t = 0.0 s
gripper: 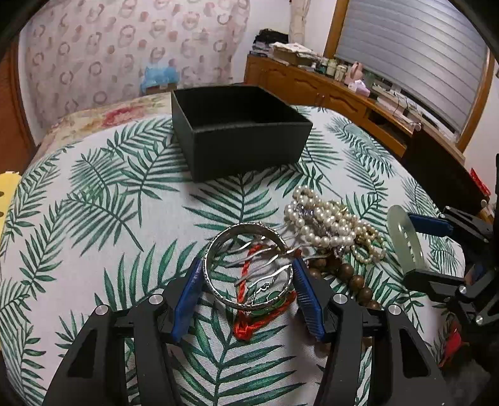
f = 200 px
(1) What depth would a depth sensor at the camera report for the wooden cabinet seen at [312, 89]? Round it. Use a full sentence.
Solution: The wooden cabinet seen at [312, 89] is at a depth of 52 in.
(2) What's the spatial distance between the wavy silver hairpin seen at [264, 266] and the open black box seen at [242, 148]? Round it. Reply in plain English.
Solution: Straight-line distance, the wavy silver hairpin seen at [264, 266] to the open black box seen at [242, 148]: 4 in.
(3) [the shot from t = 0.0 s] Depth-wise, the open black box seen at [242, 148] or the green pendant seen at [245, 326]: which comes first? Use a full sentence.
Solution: Comparing the open black box seen at [242, 148] and the green pendant seen at [245, 326], the smaller distance from the camera belongs to the green pendant.
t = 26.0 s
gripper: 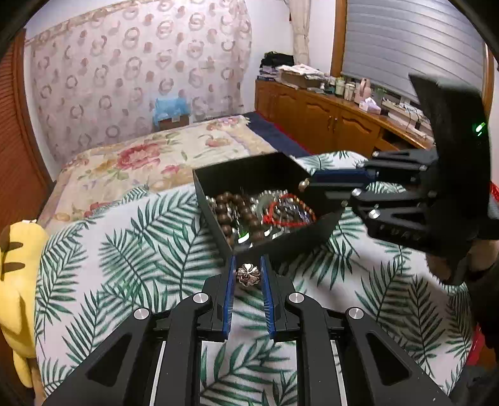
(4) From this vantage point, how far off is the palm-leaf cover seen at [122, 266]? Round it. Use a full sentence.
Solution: In this image, the depth of the palm-leaf cover seen at [122, 266] is roughly 7 in.
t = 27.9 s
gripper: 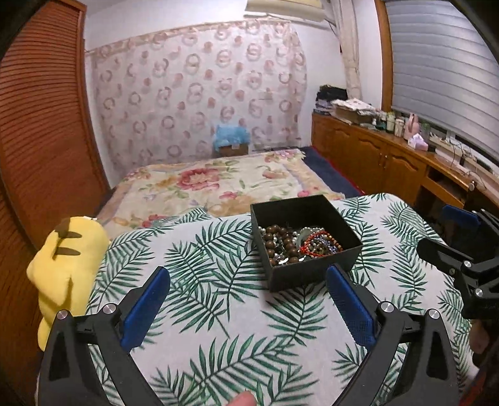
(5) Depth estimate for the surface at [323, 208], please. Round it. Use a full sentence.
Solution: The distance between the camera and the surface at [323, 208] comes out to 12 in.
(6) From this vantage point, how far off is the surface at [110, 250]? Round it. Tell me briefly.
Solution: The surface at [110, 250] sits 12 in from the camera.
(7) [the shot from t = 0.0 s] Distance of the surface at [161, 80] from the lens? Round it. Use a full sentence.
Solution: The surface at [161, 80] lies at roughly 57 in from the camera.
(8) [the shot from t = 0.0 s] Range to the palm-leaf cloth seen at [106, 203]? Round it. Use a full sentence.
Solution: The distance from the camera to the palm-leaf cloth seen at [106, 203] is 6 in.
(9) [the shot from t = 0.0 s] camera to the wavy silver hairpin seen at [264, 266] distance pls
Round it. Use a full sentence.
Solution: The range from the camera to the wavy silver hairpin seen at [264, 266] is 5 in.
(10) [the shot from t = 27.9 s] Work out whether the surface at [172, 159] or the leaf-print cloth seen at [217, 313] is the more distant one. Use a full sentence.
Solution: Out of the surface at [172, 159] and the leaf-print cloth seen at [217, 313], the one further from the camera is the surface at [172, 159].
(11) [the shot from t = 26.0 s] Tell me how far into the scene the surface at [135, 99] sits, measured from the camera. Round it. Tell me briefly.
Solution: The surface at [135, 99] is at a depth of 57 in.
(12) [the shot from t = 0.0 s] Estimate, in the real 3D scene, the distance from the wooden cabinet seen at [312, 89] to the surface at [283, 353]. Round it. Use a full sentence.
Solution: The direct distance between the wooden cabinet seen at [312, 89] and the surface at [283, 353] works out to 65 in.
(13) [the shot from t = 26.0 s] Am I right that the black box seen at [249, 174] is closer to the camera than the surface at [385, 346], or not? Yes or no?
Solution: No.
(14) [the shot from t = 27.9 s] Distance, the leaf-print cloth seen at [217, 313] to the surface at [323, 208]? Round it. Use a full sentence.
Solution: The segment joining the leaf-print cloth seen at [217, 313] and the surface at [323, 208] has a length of 9 in.
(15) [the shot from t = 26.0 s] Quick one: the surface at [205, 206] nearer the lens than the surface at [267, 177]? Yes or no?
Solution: Yes.
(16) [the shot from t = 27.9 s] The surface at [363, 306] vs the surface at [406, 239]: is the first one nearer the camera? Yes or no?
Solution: Yes.
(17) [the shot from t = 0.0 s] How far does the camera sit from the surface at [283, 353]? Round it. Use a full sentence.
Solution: Looking through the camera, the surface at [283, 353] is about 4 in away.
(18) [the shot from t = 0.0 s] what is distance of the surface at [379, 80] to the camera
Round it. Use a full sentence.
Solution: The distance from the camera to the surface at [379, 80] is 46 in.
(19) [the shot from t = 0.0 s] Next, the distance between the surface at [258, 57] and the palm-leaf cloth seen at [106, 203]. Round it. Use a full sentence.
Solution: A straight line from the surface at [258, 57] to the palm-leaf cloth seen at [106, 203] would be 86 in long.
